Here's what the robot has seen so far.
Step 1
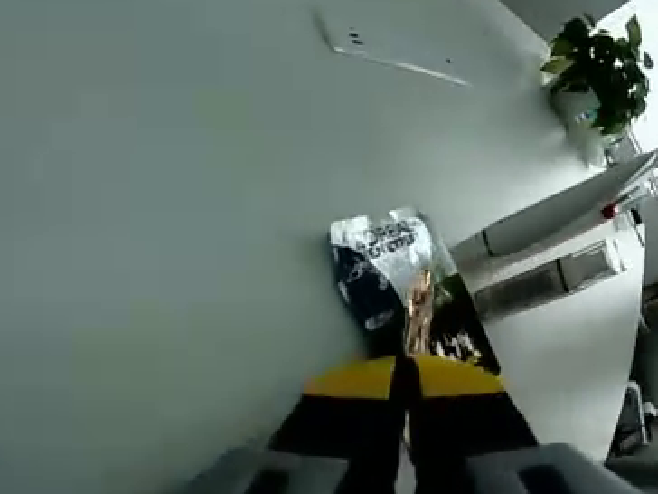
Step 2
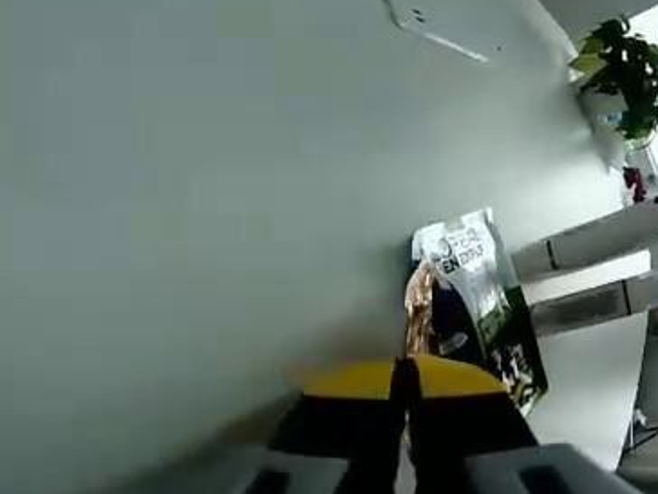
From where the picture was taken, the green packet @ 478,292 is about 22 centimetres away.
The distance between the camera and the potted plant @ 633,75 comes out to 66 centimetres.
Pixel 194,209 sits 13 centimetres from the camera.
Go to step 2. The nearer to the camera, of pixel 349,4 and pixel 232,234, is pixel 232,234.
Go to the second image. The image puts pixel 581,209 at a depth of 47 centimetres.
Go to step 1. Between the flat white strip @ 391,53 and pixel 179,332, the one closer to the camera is pixel 179,332.
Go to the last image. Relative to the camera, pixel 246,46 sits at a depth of 16 centimetres.
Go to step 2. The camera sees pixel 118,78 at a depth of 12 centimetres.
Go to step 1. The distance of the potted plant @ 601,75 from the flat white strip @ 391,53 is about 75 centimetres.
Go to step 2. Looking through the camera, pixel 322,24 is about 20 centimetres away.
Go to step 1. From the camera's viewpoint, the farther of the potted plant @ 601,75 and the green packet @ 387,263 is the potted plant.
